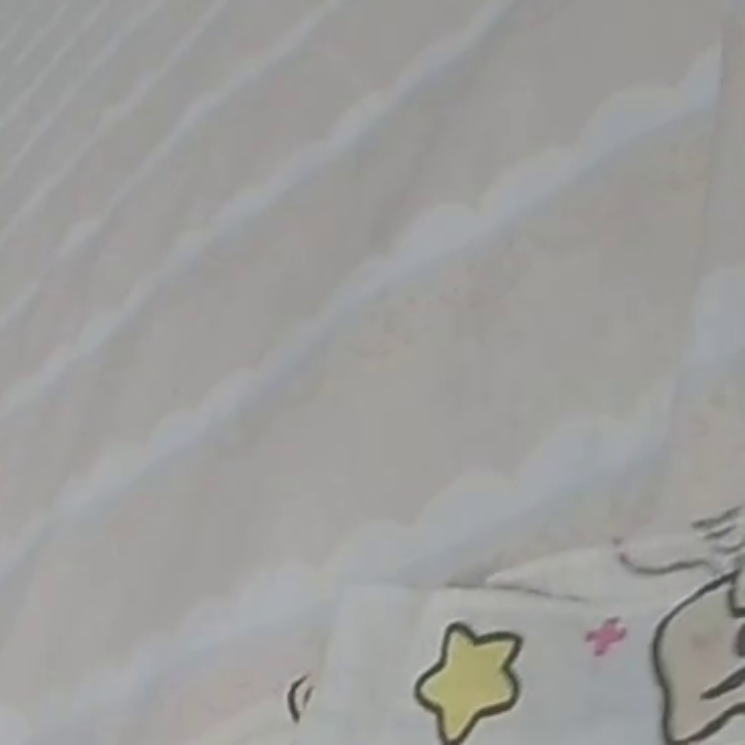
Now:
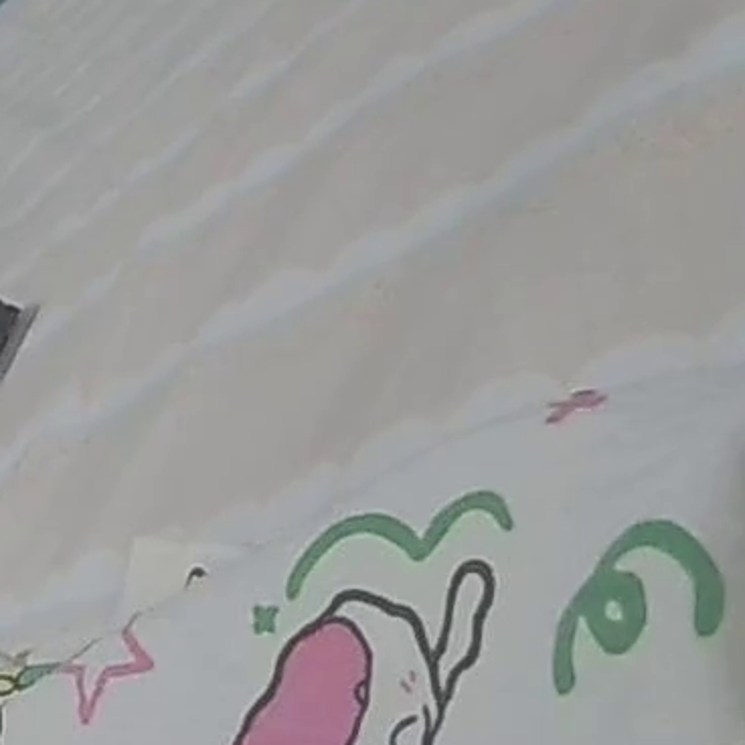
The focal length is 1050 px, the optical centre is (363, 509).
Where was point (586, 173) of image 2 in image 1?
[325, 365]
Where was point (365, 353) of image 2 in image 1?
[178, 532]
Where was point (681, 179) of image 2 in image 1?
[392, 376]
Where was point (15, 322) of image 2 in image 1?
out of view
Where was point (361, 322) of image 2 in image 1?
[173, 502]
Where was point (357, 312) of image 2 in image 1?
[170, 492]
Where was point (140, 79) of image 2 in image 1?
out of view
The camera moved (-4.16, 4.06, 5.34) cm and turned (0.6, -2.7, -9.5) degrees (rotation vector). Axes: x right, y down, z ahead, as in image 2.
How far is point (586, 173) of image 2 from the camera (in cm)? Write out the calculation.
Match in image 1: (325, 365)
Lens distortion: too large to triangulate
Depth by eye ≈ 23.2 cm
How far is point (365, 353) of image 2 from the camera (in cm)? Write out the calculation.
Match in image 1: (178, 532)
Lens distortion: small
With the camera's turn undone = (178, 532) rotated by (-0.6, 2.7, 9.5) degrees = (226, 516)
Shift in y = 516 - 353 = 163 px
Pixels from centre = 516 - 509 = 7 px
Depth = (focal length · move down - pixels from centre · move ahead) / shift = (1050 · 4.06 - 7 · 5.34) / 163 = (4263 - 37.38) / 163 = 4225.62 / 163 = 25.9 cm
